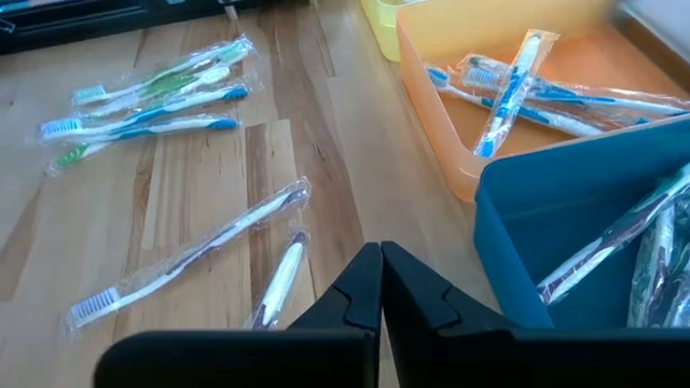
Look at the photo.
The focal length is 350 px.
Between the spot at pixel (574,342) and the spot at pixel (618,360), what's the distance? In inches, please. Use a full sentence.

The spot at pixel (574,342) and the spot at pixel (618,360) sit about 0.2 inches from each other.

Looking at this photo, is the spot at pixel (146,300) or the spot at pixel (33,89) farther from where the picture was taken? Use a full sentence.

Of the spot at pixel (146,300) and the spot at pixel (33,89), the more remote from the camera is the spot at pixel (33,89).

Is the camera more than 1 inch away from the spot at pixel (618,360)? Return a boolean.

true

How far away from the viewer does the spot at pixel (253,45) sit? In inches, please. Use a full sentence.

The range from the camera to the spot at pixel (253,45) is 15.9 inches.

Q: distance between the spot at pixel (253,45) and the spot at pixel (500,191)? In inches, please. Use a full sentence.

The spot at pixel (500,191) lies at a distance from the spot at pixel (253,45) of about 12.7 inches.

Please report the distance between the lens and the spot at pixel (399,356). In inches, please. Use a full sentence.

The camera sees the spot at pixel (399,356) at a depth of 3.2 inches.

